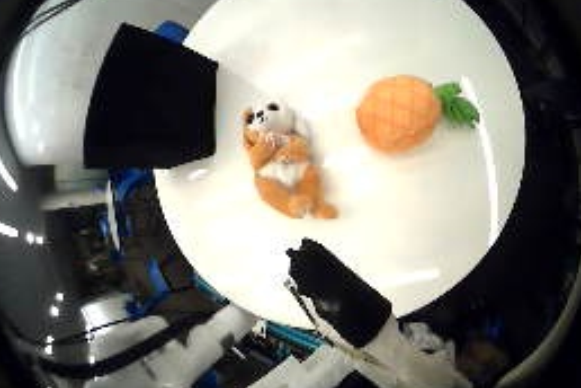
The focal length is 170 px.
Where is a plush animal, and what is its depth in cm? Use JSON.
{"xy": [287, 179], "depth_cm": 23.2}
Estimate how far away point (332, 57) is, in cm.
23.4
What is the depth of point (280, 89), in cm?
28.9
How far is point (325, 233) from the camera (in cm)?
26.8
